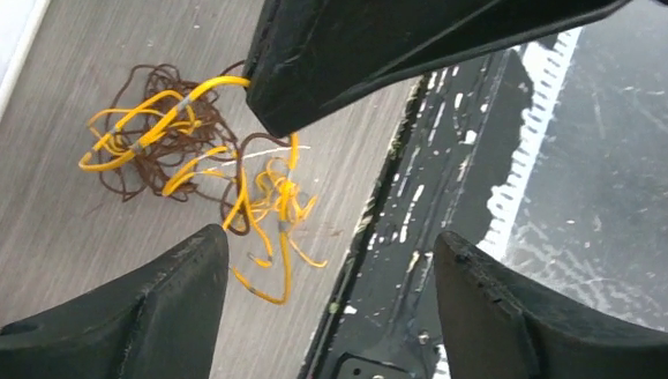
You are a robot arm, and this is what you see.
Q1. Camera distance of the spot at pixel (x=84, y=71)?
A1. Somewhere near 32.6 cm.

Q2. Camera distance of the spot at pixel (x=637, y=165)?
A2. Somewhere near 49.8 cm.

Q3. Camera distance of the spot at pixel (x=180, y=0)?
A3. Somewhere near 34.3 cm.

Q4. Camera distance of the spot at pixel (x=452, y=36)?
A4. Somewhere near 10.6 cm.

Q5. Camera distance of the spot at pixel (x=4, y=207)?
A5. Somewhere near 31.7 cm.

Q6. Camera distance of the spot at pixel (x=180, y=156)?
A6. Somewhere near 35.1 cm.

